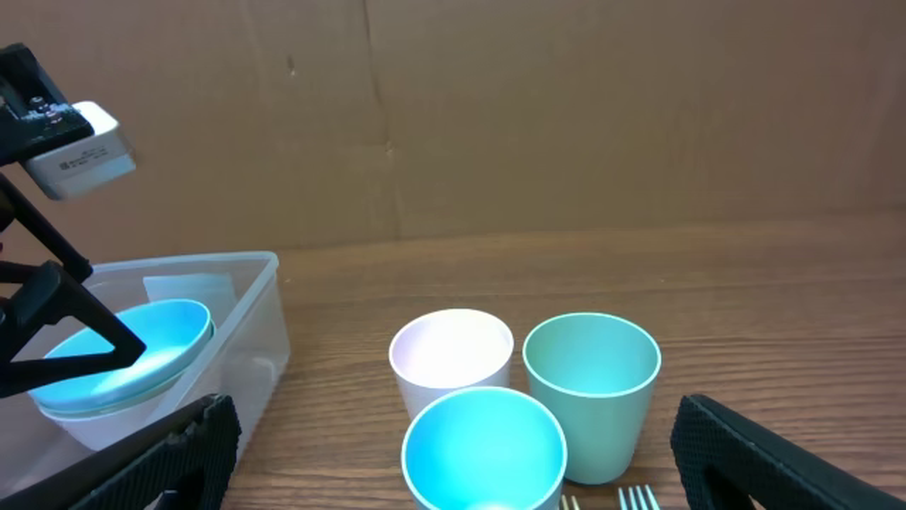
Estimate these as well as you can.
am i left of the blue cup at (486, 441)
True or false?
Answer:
true
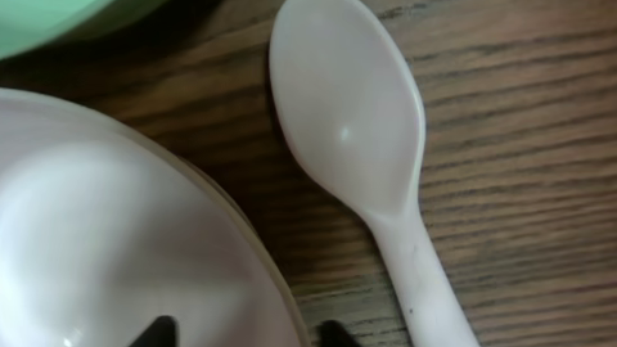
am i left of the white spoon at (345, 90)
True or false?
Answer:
true
